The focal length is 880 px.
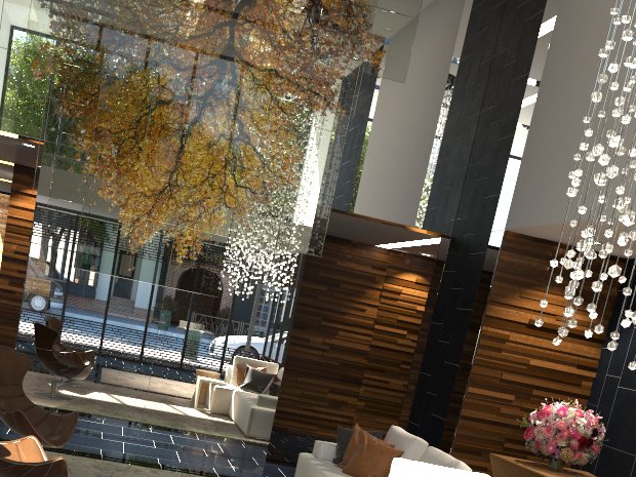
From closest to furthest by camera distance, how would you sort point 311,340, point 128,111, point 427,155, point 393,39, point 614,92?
point 614,92 < point 128,111 < point 393,39 < point 427,155 < point 311,340

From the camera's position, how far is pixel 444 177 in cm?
1008

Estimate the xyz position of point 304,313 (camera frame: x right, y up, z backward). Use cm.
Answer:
(-19, -103, -1264)

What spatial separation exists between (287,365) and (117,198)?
489cm

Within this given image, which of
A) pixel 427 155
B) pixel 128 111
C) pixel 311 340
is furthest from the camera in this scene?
pixel 311 340

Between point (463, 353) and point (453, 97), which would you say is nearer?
point (463, 353)

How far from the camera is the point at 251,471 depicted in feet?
29.0

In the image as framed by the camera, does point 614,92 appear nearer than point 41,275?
Yes

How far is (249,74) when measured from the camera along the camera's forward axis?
28.6ft

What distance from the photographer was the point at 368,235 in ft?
38.6

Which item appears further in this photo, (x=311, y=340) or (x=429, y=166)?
(x=311, y=340)

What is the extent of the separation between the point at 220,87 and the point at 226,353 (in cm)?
263

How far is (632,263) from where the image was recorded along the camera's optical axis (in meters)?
8.88

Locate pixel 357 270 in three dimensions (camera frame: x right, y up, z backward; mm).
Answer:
(555, -450, -12863)

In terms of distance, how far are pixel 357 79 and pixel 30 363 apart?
4008 millimetres

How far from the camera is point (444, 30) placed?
10122 mm

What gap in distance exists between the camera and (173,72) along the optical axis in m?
8.57

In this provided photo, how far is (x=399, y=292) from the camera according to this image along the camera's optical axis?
12987 millimetres

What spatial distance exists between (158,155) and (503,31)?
3.94m

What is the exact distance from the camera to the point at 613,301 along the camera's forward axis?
8.97 metres

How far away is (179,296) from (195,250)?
1024 millimetres

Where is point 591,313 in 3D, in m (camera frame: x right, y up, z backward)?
(1.29, -0.35, -4.31)

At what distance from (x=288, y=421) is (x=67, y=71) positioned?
6047mm
